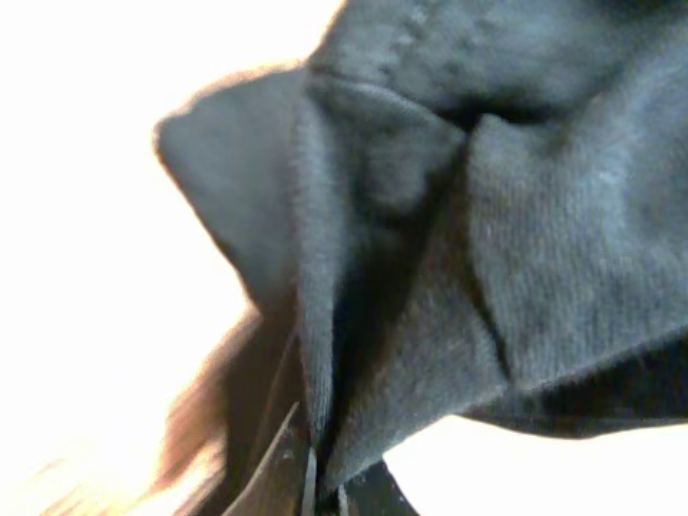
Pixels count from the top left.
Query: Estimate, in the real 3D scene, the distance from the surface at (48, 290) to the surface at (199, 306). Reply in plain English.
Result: Going straight from the surface at (48, 290) to the surface at (199, 306) covers 2.3 inches.
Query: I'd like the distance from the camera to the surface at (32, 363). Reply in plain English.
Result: The photo places the surface at (32, 363) at a depth of 6.7 inches.
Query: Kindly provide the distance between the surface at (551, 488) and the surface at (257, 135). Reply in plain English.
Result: The 3D distance between the surface at (551, 488) and the surface at (257, 135) comes to 9.7 inches.
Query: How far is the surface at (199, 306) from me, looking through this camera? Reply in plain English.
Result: From where the picture was taken, the surface at (199, 306) is about 8.0 inches away.
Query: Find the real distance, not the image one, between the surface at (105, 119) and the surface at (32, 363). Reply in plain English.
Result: Going straight from the surface at (105, 119) to the surface at (32, 363) covers 4.4 inches.
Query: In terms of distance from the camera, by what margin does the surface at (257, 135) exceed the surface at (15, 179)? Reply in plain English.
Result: Taking the surface at (15, 179) as the reference, the surface at (257, 135) is farther away by 1.9 inches.
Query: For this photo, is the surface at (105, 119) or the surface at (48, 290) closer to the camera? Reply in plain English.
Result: In the comparison between the surface at (105, 119) and the surface at (48, 290), the closer to the camera is the surface at (48, 290).
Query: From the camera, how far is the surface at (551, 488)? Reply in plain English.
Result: The surface at (551, 488) sits 10.1 inches from the camera.
